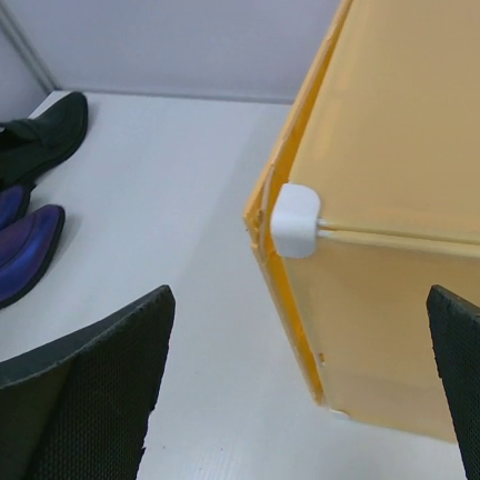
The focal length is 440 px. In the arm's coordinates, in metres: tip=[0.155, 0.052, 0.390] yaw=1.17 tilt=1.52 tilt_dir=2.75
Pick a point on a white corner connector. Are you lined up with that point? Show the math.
White corner connector: at (297, 210)
Going straight down, the gripper lands at: (354, 474)
Error right in the picture: about -0.004 m
Error up in the picture: about 0.058 m
Picture right, in the arm's axes = (cos(yaw), sin(yaw)) = (cos(1.17), sin(1.17)) = (0.390, 0.921)
Picture up, in the arm's axes = (-sin(yaw), cos(yaw)) = (-0.921, 0.390)
Move = error right * picture right + error up * picture up = -0.004 * (0.390, 0.921) + 0.058 * (-0.921, 0.390) = (-0.055, 0.019) m
Target = tip + move = (0.155, 0.052) + (-0.055, 0.019) = (0.100, 0.071) m
Distance to move = sqrt((-0.055)^2 + 0.019^2) = 0.058 m
Lined up (within 0.02 m)? 0.058 >= 0.02, so no
